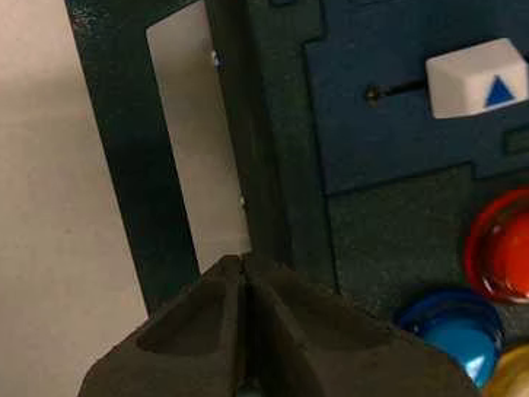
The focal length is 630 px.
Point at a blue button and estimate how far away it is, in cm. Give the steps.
Pixel: (449, 318)
Endpoints: (422, 298), (499, 356)
Apparent size = √((499 − 422)² + (356 − 298)²) = 96 px
Physical size ≈ 2.5 cm
Distance = focal length × physical size / apparent size = 630 × 2.5 / 96 = 16.4 cm
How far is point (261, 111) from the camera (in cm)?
13.7
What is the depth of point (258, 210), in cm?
15.3
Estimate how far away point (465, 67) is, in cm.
13.2
